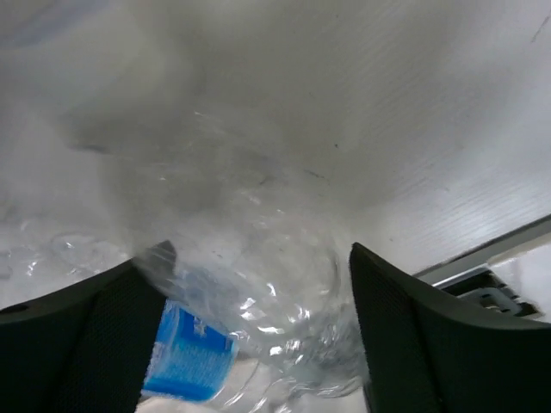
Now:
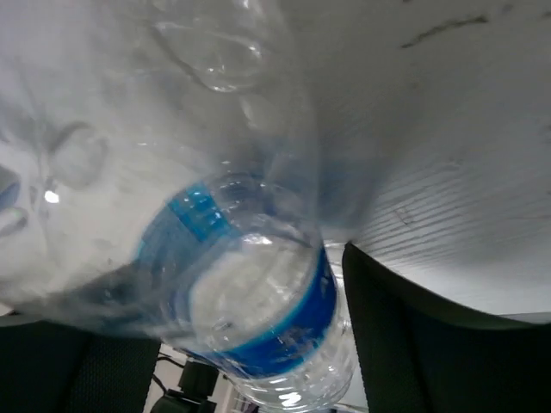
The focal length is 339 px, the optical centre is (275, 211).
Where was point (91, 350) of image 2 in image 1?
on the gripper
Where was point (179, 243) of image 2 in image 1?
moved
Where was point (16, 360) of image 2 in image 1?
on the gripper
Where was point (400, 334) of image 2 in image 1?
on the gripper
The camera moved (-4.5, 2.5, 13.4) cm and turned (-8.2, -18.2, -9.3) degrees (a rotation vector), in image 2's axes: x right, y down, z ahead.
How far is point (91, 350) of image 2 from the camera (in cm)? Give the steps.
Match in image 1: it moves with the camera, so can't triangulate
Estimated depth ~ 7.9 cm
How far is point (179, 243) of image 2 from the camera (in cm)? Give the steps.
Match in image 1: it moved, so can't triangulate
Estimated depth ~ 11.3 cm
